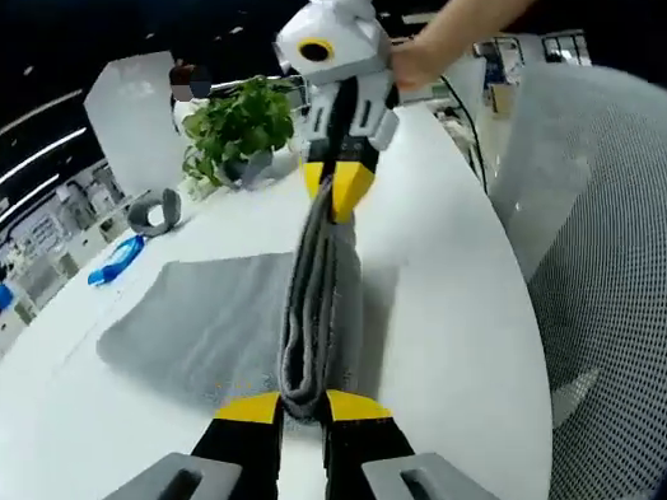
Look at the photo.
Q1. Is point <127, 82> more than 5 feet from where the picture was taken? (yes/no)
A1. yes

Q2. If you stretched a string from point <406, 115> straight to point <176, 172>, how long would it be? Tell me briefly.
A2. ~9 feet

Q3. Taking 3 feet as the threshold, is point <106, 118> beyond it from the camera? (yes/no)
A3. yes

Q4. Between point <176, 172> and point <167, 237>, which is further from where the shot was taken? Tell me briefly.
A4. Point <176, 172>.

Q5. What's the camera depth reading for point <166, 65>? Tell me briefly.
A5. 8 feet or so.

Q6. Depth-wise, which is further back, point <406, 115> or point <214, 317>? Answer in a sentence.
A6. Point <406, 115> is farther.

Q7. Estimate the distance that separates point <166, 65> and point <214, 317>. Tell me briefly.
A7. About 14 feet.

